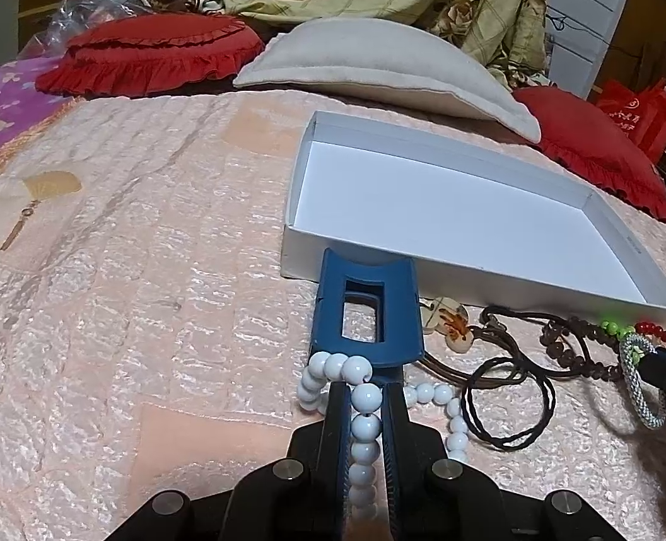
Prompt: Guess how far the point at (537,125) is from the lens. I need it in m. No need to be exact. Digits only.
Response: 0.49

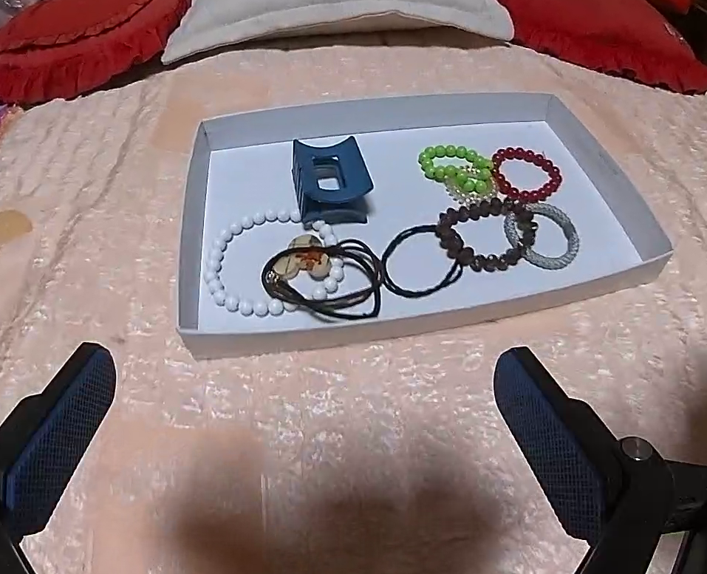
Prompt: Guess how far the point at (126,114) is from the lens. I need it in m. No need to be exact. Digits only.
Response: 0.42

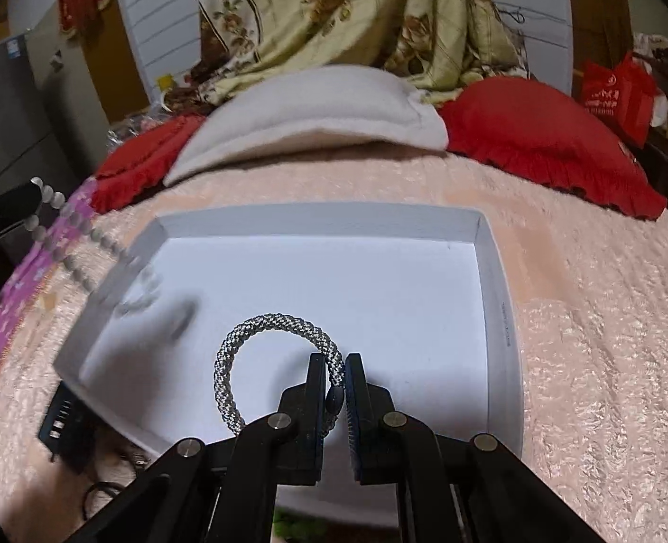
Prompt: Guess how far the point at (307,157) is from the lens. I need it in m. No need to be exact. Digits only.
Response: 0.40

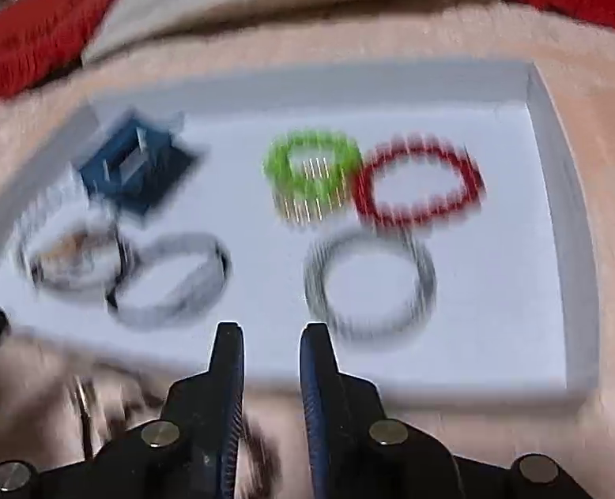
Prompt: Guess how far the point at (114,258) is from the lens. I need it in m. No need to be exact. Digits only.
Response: 0.26

